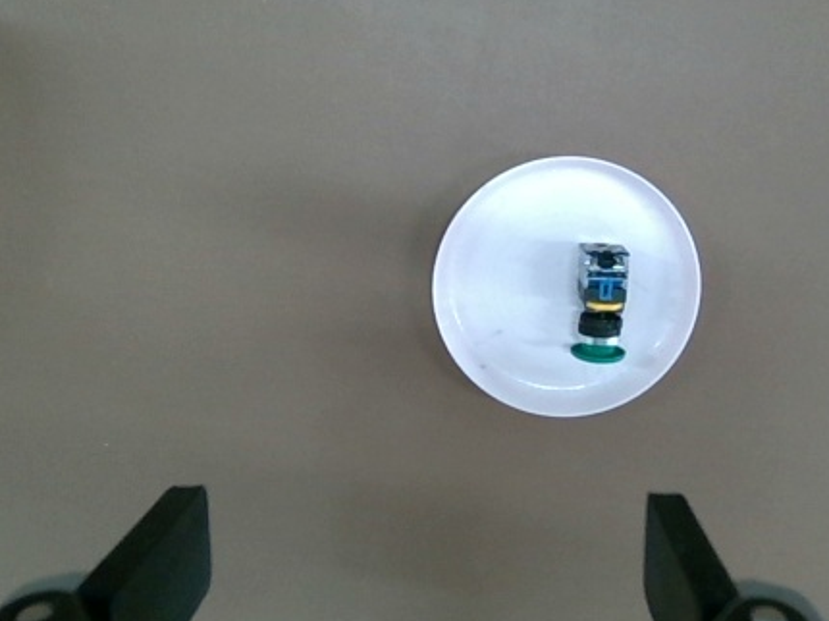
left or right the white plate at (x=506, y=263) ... right
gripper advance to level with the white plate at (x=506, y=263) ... 368 mm
